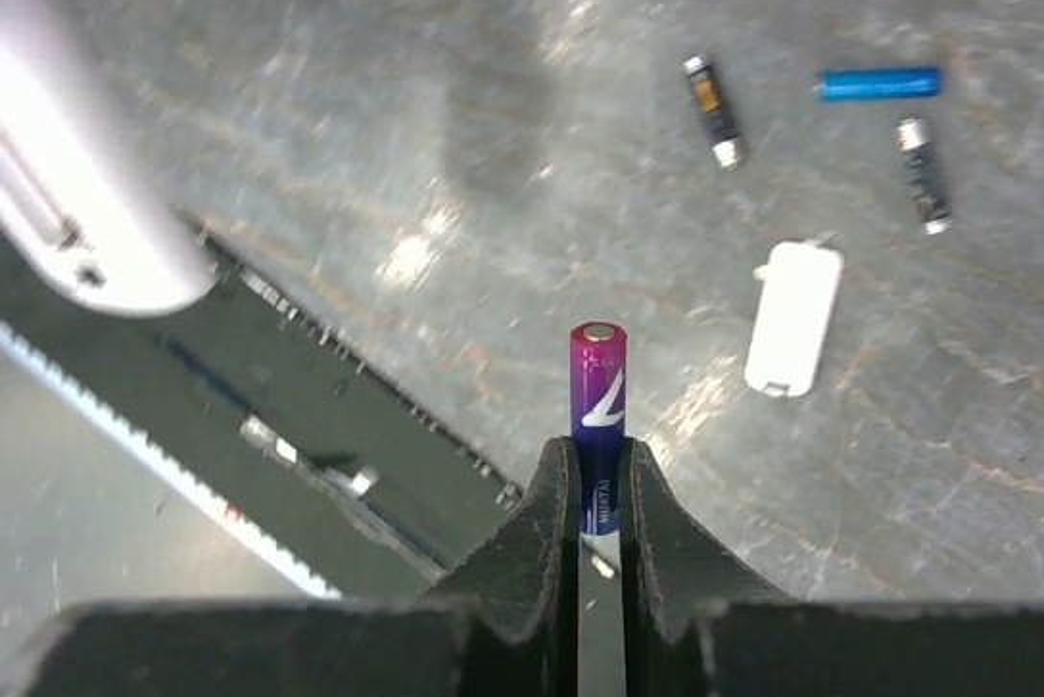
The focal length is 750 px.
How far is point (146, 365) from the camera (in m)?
0.374
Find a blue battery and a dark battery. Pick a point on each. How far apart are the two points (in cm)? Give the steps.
Blue battery: pixel (837, 83), depth ≈ 27.0 cm
Dark battery: pixel (701, 73), depth ≈ 27.8 cm
Gap in the image plane ≈ 4.9 cm
Depth gap = 27.8 − 27.0 = 0.8 cm
Distance = √(gap in the image plane² + depth gap²) = √(4.9² + 0.8²) = 5.0 cm
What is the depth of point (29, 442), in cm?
40.3
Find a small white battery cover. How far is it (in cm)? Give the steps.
Location: (799, 279)
Opposite edges: (771, 394), (804, 242)
Size in the image = √((804 − 771)² + (394 − 242)²) = 156 px
True size ≈ 6.3 cm
Distance from the camera = focal length × true size / size in the image = 750 × 6.3 / 156 = 30.3 cm
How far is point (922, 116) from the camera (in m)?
0.277
